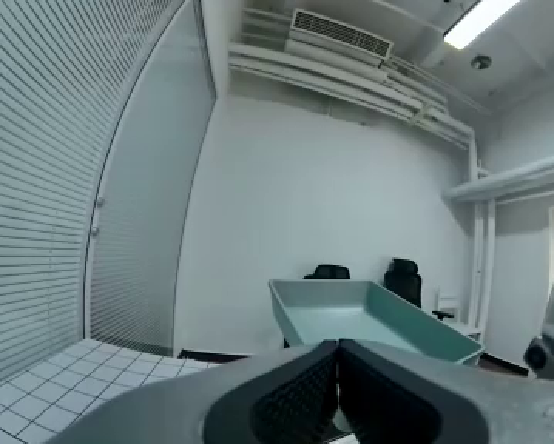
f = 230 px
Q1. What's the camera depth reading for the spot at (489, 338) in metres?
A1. 1.69m

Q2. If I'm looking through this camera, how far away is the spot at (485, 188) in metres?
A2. 1.75m

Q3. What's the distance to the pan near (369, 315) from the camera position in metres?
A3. 0.28m

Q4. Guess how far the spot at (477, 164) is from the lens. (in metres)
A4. 2.08m

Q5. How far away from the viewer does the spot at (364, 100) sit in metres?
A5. 2.04m

